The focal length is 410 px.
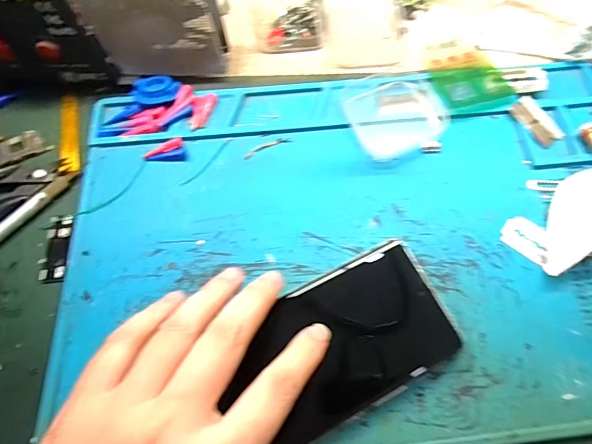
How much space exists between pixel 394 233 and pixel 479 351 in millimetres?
85

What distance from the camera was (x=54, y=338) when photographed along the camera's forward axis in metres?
0.258

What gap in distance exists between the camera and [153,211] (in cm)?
28.5

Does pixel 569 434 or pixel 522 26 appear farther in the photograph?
pixel 522 26

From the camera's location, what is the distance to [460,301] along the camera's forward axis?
24.2 centimetres

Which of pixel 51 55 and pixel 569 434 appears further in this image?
pixel 51 55

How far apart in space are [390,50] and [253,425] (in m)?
0.283

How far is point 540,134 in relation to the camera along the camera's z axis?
275 millimetres

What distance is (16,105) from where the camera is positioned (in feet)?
1.062

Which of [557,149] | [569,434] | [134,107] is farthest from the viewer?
[134,107]

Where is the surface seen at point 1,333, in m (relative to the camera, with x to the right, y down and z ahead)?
(-0.169, 0.063, 0.264)

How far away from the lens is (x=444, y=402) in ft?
0.735

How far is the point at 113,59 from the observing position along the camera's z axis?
0.303 m

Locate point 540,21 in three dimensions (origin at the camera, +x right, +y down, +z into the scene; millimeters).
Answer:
(204, -168, 316)

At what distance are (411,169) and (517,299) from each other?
10.6 cm

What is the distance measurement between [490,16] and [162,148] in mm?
288

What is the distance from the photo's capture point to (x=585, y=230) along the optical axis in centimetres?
23.7

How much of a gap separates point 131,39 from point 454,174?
0.787 ft

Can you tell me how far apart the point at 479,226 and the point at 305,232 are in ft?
0.372

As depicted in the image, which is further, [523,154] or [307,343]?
[523,154]

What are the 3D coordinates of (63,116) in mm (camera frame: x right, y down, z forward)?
(-168, -78, 317)

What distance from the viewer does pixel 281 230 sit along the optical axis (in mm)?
270

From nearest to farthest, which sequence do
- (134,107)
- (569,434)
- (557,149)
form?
1. (569,434)
2. (557,149)
3. (134,107)
